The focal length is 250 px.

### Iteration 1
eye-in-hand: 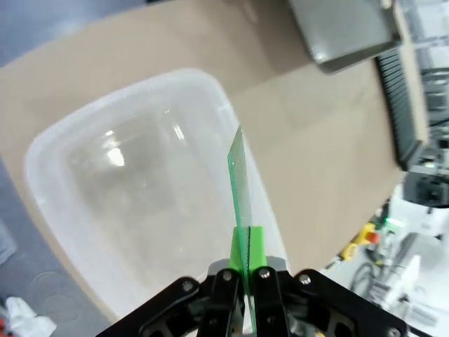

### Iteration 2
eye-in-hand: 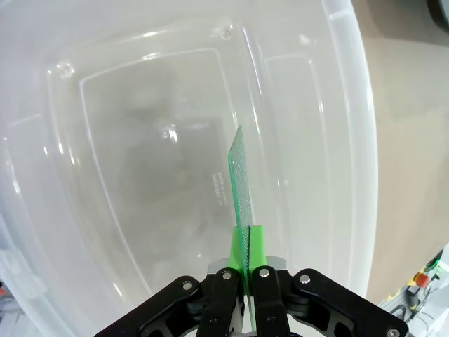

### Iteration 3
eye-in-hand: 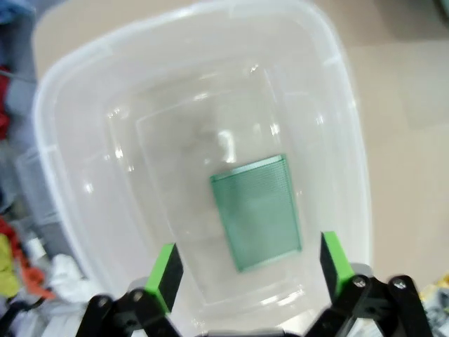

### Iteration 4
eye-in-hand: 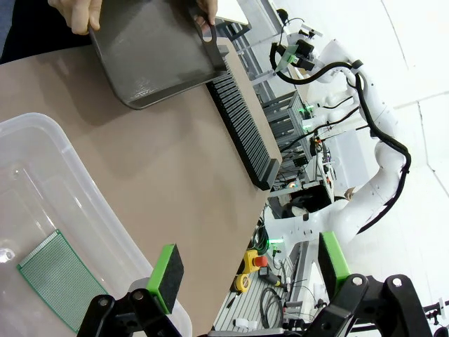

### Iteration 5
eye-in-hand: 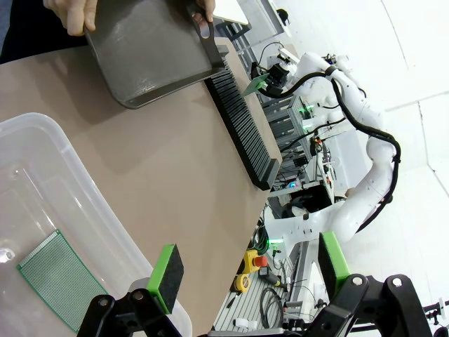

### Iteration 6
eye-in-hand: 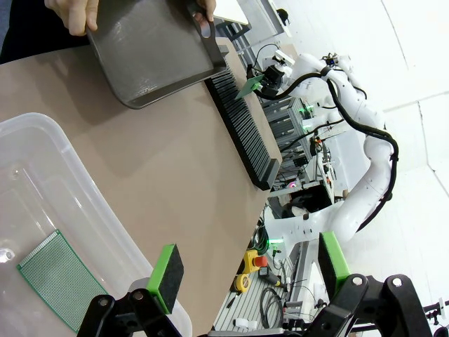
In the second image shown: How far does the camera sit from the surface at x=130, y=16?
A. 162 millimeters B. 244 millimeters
A. 162 millimeters
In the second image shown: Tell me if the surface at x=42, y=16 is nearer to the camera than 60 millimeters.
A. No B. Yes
A. No
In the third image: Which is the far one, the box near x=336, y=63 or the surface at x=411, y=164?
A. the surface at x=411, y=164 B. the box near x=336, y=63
A. the surface at x=411, y=164
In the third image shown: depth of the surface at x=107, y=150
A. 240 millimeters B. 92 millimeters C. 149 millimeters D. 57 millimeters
A. 240 millimeters
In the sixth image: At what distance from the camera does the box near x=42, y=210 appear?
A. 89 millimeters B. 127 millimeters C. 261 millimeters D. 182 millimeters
C. 261 millimeters
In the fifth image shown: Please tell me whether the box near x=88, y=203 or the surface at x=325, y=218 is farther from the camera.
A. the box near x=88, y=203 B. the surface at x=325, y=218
B. the surface at x=325, y=218
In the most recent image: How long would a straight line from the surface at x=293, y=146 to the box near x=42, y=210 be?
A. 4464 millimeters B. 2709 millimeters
B. 2709 millimeters
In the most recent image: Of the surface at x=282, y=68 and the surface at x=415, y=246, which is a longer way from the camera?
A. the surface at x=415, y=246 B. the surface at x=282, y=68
A. the surface at x=415, y=246
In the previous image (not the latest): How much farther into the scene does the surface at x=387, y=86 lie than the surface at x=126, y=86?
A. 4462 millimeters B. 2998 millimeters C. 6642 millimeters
B. 2998 millimeters
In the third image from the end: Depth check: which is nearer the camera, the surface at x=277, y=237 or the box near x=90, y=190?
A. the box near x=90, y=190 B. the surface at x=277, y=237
A. the box near x=90, y=190
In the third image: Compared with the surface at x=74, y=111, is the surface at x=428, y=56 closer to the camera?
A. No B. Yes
A. No
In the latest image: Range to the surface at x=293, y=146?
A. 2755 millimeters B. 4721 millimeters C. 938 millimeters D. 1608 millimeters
A. 2755 millimeters
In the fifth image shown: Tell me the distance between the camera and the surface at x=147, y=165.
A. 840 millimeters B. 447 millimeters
B. 447 millimeters
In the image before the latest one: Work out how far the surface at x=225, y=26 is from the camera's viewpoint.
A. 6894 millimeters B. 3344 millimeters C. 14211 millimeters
B. 3344 millimeters
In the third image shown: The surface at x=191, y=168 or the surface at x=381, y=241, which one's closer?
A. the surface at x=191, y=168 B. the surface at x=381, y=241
A. the surface at x=191, y=168
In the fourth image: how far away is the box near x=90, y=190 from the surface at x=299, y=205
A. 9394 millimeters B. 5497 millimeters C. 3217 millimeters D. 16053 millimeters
C. 3217 millimeters
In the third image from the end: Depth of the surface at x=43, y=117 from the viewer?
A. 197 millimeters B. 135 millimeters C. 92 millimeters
A. 197 millimeters
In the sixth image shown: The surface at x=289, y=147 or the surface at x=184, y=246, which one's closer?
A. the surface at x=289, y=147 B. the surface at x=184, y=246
B. the surface at x=184, y=246
